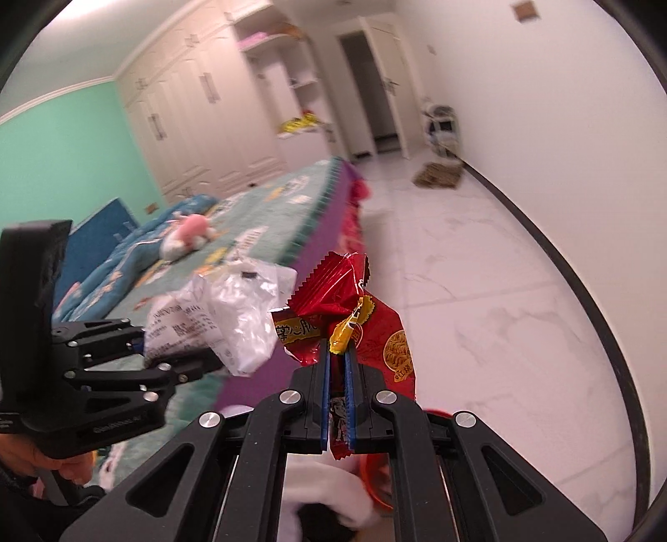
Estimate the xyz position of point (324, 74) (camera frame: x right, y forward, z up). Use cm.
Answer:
(-11.3, 272.0, 290.7)

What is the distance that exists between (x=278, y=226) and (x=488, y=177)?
1.690 meters

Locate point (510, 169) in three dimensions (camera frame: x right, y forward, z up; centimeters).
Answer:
(106.0, 115.8, 67.8)

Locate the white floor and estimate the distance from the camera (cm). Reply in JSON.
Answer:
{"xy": [500, 292], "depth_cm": 91.2}

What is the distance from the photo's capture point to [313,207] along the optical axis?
0.832 metres

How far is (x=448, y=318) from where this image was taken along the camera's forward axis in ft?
3.023

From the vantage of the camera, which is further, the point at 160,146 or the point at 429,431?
the point at 160,146

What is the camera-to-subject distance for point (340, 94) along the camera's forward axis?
2.901 metres

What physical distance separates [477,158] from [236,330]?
220.4 centimetres

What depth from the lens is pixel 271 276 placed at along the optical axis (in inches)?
7.04

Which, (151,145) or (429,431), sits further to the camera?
(151,145)

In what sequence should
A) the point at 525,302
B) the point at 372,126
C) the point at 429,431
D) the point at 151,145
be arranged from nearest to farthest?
the point at 429,431
the point at 525,302
the point at 151,145
the point at 372,126

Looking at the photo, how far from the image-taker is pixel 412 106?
2725mm

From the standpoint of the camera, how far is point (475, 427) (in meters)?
0.061

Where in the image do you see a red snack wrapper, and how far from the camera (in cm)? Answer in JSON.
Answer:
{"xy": [354, 309], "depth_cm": 12.8}

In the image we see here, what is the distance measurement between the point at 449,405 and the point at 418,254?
0.813 metres

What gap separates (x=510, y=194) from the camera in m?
1.272

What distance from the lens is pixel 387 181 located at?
7.544ft

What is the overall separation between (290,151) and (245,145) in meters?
0.450
